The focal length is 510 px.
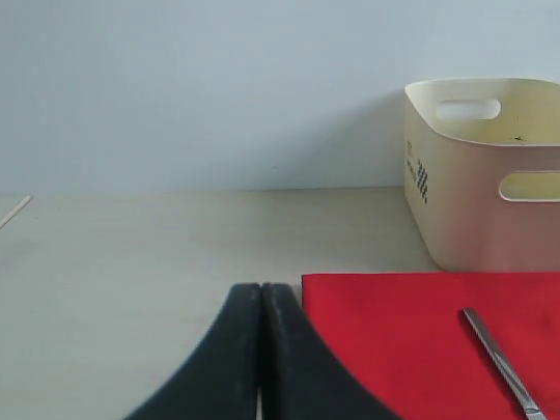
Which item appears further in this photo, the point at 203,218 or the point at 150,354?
the point at 203,218

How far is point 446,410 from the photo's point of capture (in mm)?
359

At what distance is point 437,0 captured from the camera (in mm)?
592

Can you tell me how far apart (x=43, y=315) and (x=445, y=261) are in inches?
15.39

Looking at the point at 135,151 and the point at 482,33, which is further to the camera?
the point at 135,151

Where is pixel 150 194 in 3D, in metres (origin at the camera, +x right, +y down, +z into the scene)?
(-0.181, -0.022, 0.709)

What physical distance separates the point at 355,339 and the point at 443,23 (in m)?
0.394

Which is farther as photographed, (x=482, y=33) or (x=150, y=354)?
(x=482, y=33)

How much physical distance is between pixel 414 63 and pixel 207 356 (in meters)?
0.605

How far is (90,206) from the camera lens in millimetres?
678

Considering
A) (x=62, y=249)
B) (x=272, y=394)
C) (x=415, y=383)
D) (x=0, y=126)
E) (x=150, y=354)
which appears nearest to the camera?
(x=272, y=394)

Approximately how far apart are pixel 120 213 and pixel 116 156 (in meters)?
0.084

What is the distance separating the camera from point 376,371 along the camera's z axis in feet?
1.284

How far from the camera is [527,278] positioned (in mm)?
495

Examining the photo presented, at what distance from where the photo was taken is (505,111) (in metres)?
0.650

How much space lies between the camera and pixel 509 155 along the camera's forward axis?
43.5 centimetres

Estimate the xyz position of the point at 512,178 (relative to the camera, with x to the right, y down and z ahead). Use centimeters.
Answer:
(25.8, -3.5, 58.1)

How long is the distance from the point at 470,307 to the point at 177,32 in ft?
1.469

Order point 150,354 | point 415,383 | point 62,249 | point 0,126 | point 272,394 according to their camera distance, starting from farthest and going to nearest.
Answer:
point 0,126 → point 62,249 → point 150,354 → point 415,383 → point 272,394

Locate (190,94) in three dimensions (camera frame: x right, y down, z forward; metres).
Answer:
(-0.116, -0.149, 0.651)

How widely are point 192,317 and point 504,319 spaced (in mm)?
268

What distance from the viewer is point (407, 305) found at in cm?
46.3

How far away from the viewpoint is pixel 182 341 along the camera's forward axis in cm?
43.9
